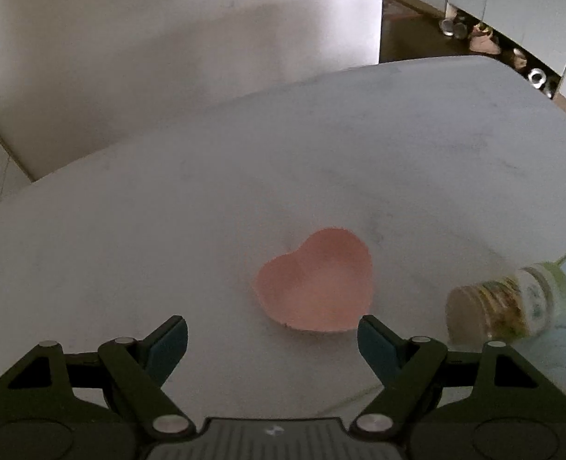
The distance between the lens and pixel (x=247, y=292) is 227mm.
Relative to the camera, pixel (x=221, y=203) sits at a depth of 270mm.
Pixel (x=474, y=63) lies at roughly 366mm from the camera.
